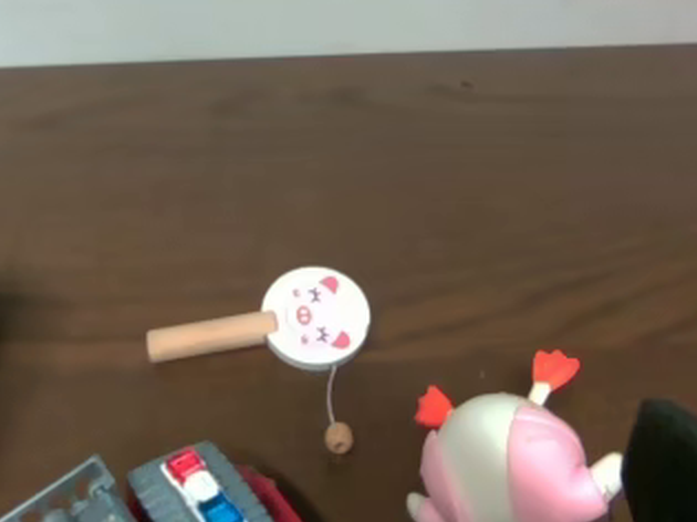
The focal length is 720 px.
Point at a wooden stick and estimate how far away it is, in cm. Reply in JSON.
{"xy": [202, 337], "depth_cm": 32.3}
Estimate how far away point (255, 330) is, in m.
0.327
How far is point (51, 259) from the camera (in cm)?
39.1
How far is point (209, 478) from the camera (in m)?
0.196
